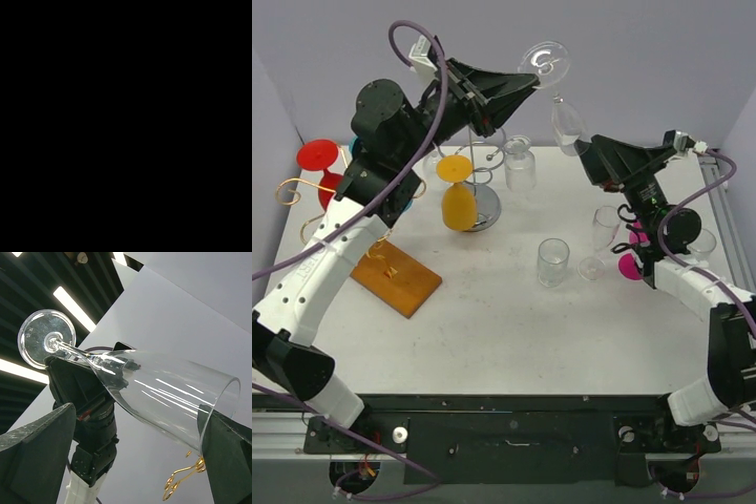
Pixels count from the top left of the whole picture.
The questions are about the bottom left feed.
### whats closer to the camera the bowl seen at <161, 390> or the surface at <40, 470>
The surface at <40, 470>, by the look of it.

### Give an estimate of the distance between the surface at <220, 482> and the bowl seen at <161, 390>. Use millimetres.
roughly 61 millimetres

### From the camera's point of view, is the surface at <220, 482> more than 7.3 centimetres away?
yes

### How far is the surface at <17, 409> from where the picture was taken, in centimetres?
It's roughly 277.0 centimetres from the lens.

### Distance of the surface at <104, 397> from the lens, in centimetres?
It's 33.4 centimetres away.

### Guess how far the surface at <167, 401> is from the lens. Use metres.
The surface at <167, 401> sits about 0.140 metres away.

